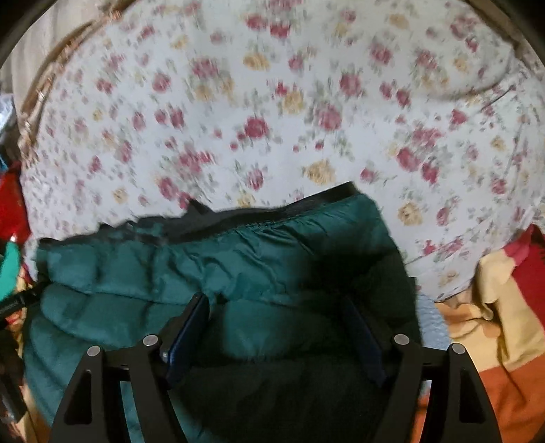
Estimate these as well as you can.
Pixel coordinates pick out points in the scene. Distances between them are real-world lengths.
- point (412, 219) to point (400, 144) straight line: 77 millimetres
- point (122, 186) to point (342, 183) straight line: 273 millimetres
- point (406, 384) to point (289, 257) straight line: 93 millimetres
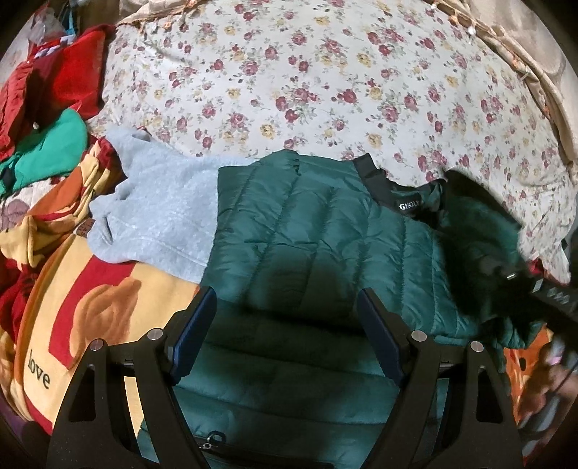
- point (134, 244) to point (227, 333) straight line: 142 millimetres
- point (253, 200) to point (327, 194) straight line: 87 millimetres
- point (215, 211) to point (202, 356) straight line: 178 millimetres
